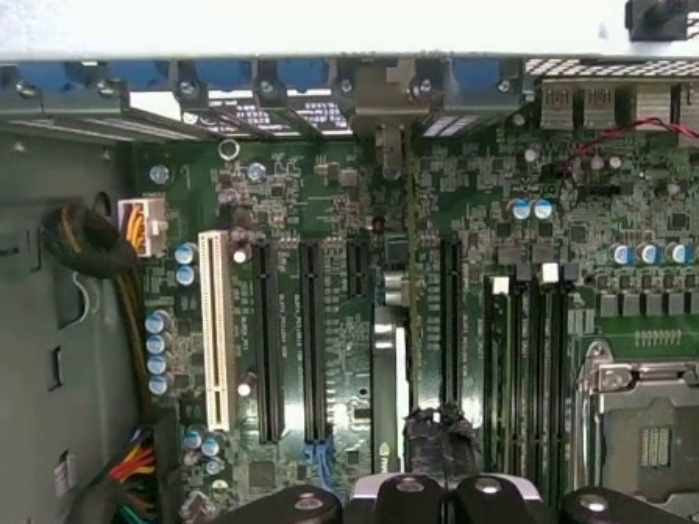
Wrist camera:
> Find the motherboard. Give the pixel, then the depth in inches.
534,272, 10 inches
